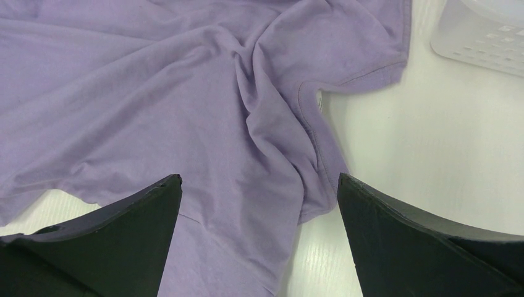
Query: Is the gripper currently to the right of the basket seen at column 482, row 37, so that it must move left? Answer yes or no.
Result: No
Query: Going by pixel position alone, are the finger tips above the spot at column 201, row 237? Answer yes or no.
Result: Yes.
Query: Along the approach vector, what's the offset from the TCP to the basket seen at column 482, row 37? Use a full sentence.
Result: For the fingertips to be even with the basket seen at column 482, row 37, the arm must advance 102 millimeters.
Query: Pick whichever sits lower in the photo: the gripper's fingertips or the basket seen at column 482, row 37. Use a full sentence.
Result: The gripper's fingertips are lower in the photo.
